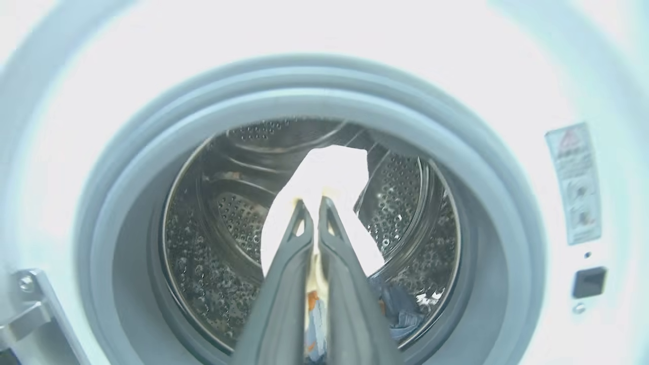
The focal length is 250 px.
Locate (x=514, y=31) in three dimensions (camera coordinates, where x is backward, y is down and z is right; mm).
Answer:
(-119, -73, 95)

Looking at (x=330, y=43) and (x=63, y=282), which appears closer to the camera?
(x=330, y=43)

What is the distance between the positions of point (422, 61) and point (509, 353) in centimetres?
19.9

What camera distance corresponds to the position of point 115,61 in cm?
13.2

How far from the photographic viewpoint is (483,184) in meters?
0.14

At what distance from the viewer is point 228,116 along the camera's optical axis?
14.0 centimetres

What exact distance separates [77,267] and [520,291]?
11.55 inches

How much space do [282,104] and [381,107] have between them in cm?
5.4

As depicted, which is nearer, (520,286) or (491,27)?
(491,27)

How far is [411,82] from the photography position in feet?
0.43

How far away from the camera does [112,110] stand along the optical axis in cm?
13.9

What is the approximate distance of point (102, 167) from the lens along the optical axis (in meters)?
0.15

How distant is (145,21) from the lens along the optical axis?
0.13 meters

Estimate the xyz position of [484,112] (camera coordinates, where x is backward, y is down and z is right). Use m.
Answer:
(-0.134, -0.035, 0.088)

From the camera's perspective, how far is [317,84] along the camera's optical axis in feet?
0.44

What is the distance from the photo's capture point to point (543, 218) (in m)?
0.14

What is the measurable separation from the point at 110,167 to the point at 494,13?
0.746 ft

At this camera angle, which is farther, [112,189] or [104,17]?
[112,189]

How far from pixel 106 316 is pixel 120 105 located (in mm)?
155

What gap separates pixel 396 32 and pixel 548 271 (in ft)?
0.57

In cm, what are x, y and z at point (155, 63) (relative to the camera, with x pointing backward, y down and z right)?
(-13.3, -6.2, -9.2)
